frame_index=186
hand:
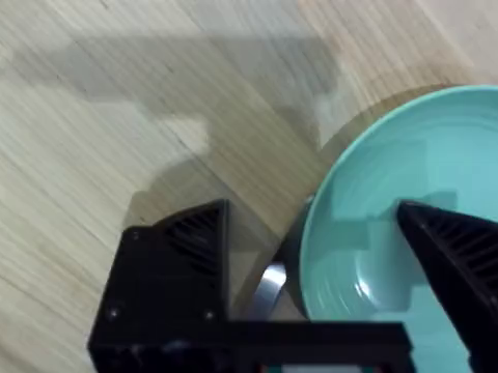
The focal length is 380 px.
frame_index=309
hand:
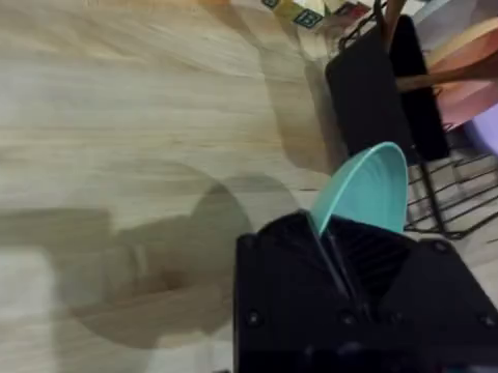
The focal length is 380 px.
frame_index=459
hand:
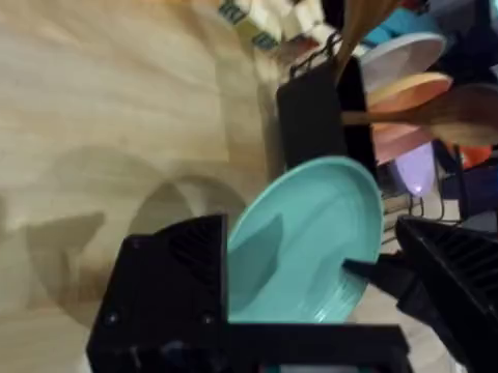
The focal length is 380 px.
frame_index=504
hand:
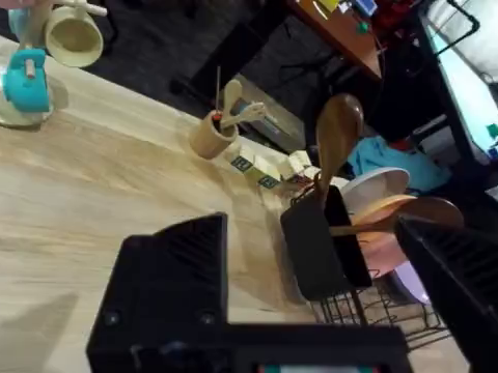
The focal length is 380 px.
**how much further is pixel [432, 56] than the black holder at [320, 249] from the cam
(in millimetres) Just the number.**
1553

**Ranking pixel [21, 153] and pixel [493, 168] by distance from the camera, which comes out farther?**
pixel [493, 168]

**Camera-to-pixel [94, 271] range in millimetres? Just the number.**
421

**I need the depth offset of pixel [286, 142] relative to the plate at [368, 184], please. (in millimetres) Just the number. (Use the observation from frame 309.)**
225

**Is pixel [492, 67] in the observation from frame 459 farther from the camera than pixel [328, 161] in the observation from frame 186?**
Yep.

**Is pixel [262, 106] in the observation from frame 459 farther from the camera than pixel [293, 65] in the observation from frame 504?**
Nope.

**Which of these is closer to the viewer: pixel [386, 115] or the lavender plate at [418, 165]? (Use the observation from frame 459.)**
pixel [386, 115]

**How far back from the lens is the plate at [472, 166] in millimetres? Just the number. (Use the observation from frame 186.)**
218

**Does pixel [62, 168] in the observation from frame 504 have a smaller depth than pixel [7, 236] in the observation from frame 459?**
Nope.

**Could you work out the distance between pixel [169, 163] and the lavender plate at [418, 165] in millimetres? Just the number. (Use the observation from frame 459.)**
557

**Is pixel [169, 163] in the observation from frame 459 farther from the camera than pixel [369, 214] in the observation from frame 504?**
Nope.

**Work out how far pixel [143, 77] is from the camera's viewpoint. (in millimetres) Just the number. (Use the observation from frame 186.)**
192

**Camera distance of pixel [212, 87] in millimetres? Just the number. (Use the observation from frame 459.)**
457

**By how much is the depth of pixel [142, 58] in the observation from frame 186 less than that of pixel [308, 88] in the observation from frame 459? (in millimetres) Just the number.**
248

